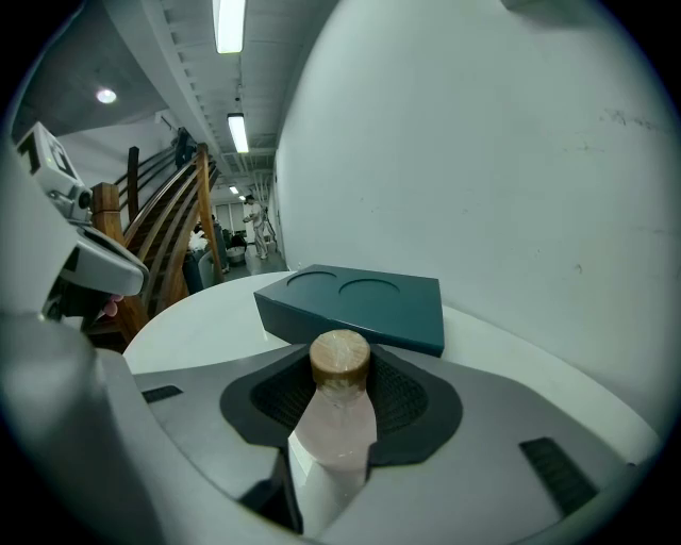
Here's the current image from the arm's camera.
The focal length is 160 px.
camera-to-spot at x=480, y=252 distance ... 213 mm.
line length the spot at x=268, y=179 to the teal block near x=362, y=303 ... 5297 mm.
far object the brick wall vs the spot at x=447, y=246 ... Not found.
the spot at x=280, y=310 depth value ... 200 mm.
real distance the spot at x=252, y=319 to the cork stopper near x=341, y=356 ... 256 mm.
